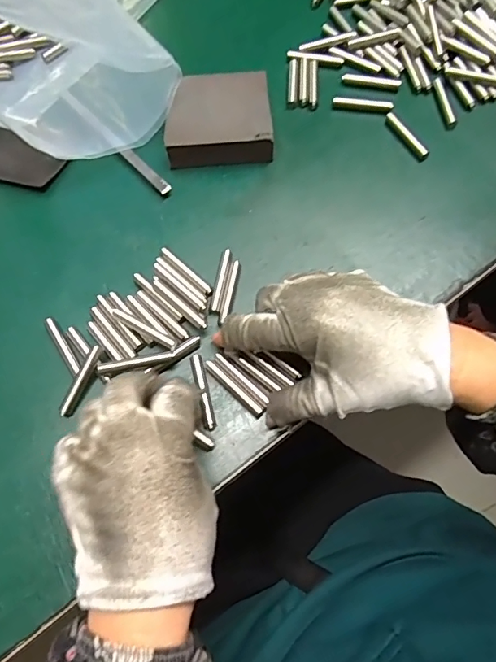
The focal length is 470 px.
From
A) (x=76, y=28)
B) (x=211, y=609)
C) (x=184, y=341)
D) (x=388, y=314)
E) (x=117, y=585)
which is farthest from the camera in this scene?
(x=211, y=609)

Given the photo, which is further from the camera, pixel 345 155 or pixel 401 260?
pixel 345 155

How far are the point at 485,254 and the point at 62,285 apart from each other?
1.001ft

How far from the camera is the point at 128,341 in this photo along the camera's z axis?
1.021 feet

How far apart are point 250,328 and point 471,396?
12.4cm

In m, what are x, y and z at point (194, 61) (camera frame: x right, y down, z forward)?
(-0.046, -0.233, 0.405)

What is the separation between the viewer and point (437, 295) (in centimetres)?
32.5

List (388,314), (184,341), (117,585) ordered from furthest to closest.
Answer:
(184,341)
(388,314)
(117,585)

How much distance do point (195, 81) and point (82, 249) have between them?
6.22 inches

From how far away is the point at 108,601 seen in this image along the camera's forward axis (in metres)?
0.213

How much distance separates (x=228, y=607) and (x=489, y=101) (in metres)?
0.489

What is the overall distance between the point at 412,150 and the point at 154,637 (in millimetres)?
366

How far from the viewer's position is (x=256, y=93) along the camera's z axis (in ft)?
1.201

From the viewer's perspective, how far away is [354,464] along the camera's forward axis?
1.726 ft

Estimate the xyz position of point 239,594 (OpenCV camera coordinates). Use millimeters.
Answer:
(-8, 235, 418)

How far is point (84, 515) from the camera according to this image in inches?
9.16

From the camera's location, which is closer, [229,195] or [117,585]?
[117,585]

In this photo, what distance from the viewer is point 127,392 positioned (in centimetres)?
24.7

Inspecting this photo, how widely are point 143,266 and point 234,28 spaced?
25.0 cm

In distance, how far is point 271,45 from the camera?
41.5 centimetres

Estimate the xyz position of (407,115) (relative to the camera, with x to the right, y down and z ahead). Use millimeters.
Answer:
(134, -180, 392)

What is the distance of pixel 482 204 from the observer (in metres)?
0.360

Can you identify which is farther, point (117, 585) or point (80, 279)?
point (80, 279)
